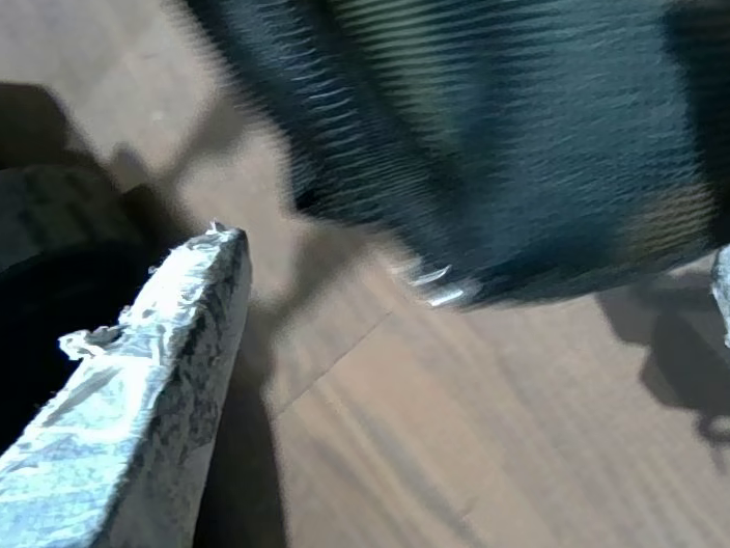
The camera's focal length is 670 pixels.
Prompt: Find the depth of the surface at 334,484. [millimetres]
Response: 404

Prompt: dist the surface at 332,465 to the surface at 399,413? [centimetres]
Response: 7.0

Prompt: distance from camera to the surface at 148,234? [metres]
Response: 0.451

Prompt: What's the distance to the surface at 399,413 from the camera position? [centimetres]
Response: 35.8

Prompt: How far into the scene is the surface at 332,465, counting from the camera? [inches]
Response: 15.8

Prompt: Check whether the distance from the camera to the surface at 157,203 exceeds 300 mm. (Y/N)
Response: Y

